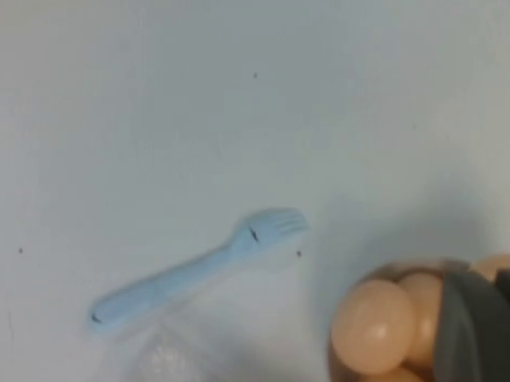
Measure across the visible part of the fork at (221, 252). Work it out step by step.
Real span ≈ 15.9 cm
Opposite edges: (91, 323), (299, 211)
Span in the image = √((299 - 91)² + (323 - 211)²) = 236 px
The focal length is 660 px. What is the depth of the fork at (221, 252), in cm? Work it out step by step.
Depth = focal length · real span / span in the image = 660 · 15.9 / 236 = 44.5 cm
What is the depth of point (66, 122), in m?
0.529
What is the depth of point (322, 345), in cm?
40.6
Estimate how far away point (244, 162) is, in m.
0.486
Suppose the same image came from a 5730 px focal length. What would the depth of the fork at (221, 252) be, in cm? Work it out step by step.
Depth = focal length · real span / span in the image = 5730 · 15.9 / 236 = 386.0 cm
